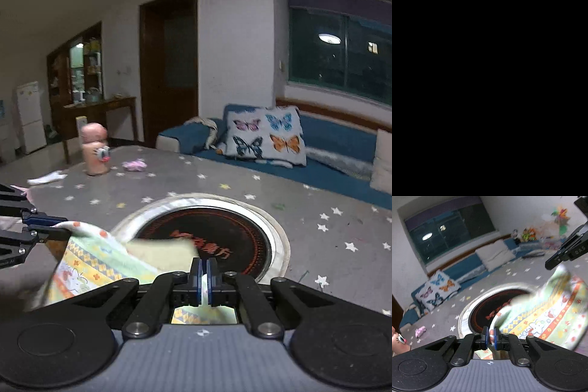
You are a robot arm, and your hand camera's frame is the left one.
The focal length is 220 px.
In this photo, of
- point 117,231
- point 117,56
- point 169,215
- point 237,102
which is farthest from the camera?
point 117,56

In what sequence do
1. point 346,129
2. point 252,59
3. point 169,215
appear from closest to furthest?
1. point 169,215
2. point 346,129
3. point 252,59

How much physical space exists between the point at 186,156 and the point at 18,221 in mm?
557

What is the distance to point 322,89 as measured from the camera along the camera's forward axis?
6.352 ft

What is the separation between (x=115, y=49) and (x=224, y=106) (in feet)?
6.405

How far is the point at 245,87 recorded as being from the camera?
191.7 centimetres

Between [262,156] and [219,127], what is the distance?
545 mm

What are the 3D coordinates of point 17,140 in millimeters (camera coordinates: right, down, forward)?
(-3843, -1246, 3556)

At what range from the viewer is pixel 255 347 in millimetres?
47

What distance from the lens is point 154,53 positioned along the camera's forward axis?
2.460m

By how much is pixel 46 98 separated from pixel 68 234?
17.607ft

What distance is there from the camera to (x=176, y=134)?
159.7 cm

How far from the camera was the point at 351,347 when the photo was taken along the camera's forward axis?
0.120 ft

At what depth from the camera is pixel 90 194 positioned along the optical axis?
1.736 feet

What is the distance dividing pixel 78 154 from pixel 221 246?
10.912 feet

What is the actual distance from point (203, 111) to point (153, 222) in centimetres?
207.6

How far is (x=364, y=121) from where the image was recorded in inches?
59.89

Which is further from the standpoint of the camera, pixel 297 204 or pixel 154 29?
pixel 154 29

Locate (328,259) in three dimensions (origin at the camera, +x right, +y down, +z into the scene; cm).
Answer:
(21.8, 10.3, 31.3)

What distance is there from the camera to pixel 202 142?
1765 millimetres

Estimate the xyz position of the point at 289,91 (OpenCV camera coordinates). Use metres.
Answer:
(1.041, -1.201, 2.171)

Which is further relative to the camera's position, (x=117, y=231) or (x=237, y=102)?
(x=237, y=102)
